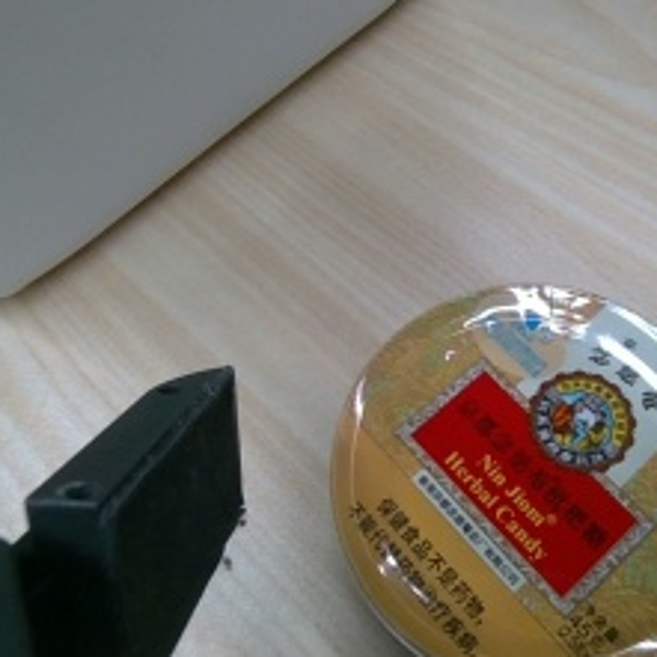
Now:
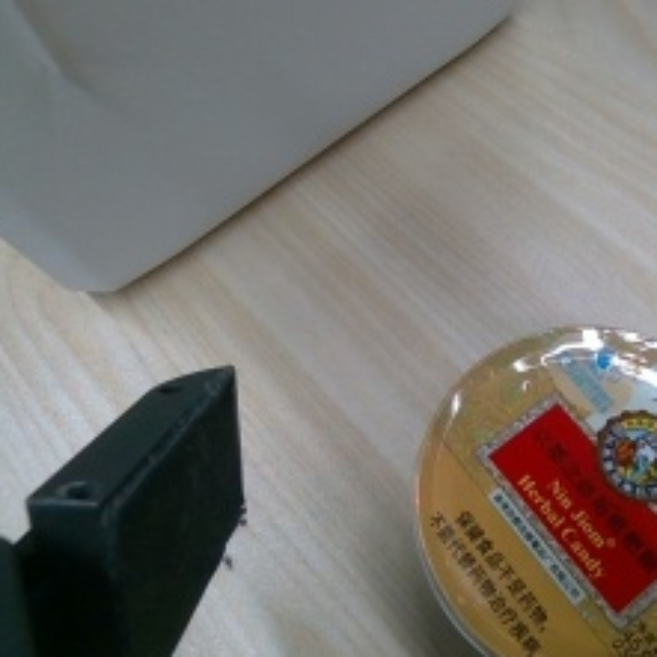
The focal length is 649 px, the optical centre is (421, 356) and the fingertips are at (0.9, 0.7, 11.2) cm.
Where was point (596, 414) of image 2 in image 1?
[527, 379]
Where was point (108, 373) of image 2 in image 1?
[8, 385]
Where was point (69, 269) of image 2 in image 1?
out of view
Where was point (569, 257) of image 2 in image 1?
[501, 220]
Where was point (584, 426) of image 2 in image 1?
[515, 393]
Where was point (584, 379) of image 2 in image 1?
[512, 342]
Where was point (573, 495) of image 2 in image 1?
[507, 470]
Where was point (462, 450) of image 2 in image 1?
[381, 431]
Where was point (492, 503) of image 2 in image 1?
[416, 487]
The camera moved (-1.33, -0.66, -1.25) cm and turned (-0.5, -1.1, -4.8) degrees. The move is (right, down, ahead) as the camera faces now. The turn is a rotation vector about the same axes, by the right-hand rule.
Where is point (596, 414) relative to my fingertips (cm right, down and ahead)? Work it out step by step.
In image 1: (527, 379)
Lens distortion: small
With the camera's turn undone = (527, 379) rotated by (0.5, 1.1, 4.8) degrees = (538, 383)
Disparity in x = 538 − 596 = -58 px
Pixels from centre = 538 − 421 = 117 px
Depth = (focal length × move right − pixels from centre × move ahead) / disparity = (649 × (-1.33) − 117 × (-1.25)) / (-58) = (-863.17 − (-146.25)) / (-58) = -716.92 / (-58) = 12.4 cm
Right of the camera = (x − centre x) × depth / focal length = (596 − 421) × 12.4 / 649 = 3.3 cm
Down from the camera = (y − centre y) × depth / focal length = (414 − 356) × 12.4 / 649 = 1.1 cm
From the fingertips = (right, down, depth) − fingertips = (3.3, 1.1, 12.4) − (0.9, 0.7, 11.2) = (2.4, 0.4, 1.2) cm
Would closing now pinch that exact spot? maybe
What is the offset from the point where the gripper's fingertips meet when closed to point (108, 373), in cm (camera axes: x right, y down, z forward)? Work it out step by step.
In image 1: (8, 385)
Lens distortion: small
With the camera's turn undone = (8, 385) rotated by (0.5, 1.1, 4.8) degrees = (25, 345)
Disparity in x = 25 − 108 = -83 px
Pixels from centre = 25 − 421 = -396 px
Depth = (focal length × move right − pixels from centre × move ahead) / disparity = (649 × (-1.33) − (-396) × (-1.25)) / (-83) = (-863.17 − 495) / (-83) = -1358.17 / (-83) = 16.4 cm
Right of the camera = (x − centre x) × depth / focal length = (108 − 421) × 16.4 / 649 = -7.9 cm
Down from the camera = (y − centre y) × depth / focal length = (373 − 356) × 16.4 / 649 = 0.4 cm
From the fingertips = (right, down, depth) − fingertips = (-7.9, 0.4, 16.4) − (0.9, 0.7, 11.2) = (-8.8, -0.3, 5.2) cm
Would closing now pinch that exact spot? no
